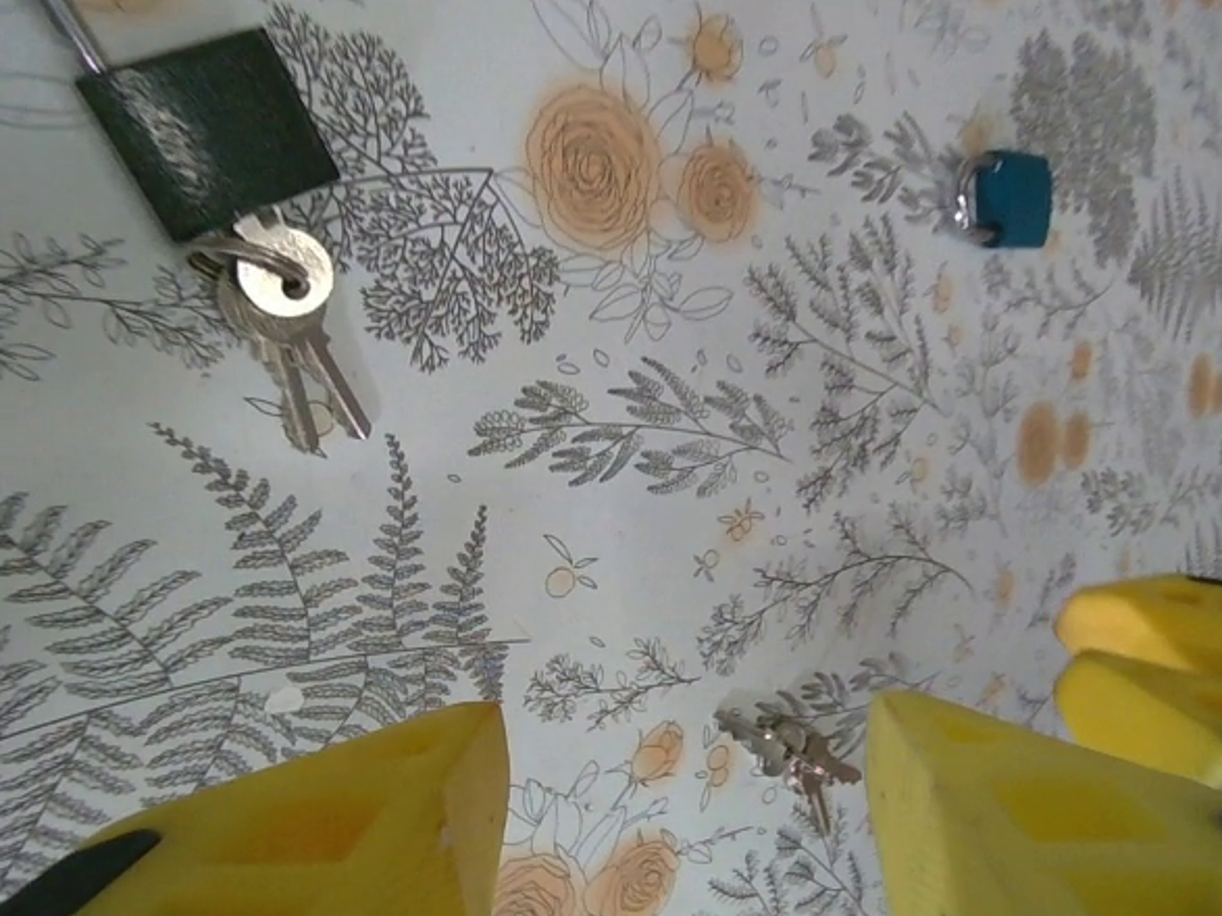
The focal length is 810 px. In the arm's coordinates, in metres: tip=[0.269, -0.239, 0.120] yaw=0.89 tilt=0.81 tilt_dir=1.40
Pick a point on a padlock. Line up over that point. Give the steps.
Padlock: at (209, 128)
Going straight down, the gripper lands at: (350, 575)
Offset right in the picture ~ -0.025 m
Offset up in the picture ~ 0.085 m
Picture right, in the arm's axes = (cos(yaw), sin(yaw)) = (cos(0.89), sin(0.89)) = (0.629, 0.777)
Picture up, in the arm's axes = (-sin(yaw), cos(yaw)) = (-0.777, 0.629)
Move = offset right * picture right + offset up * picture up = -0.025 * (0.629, 0.777) + 0.085 * (-0.777, 0.629) = (-0.082, 0.034) m
Goal = tip + move = (0.269, -0.239) + (-0.082, 0.034) = (0.187, -0.205) m
Length of the move = sqrt((-0.082)**2 + 0.034**2) = 0.089 m
Lined up before moving (within 0.02 m)? 0.089 >= 0.02, so no
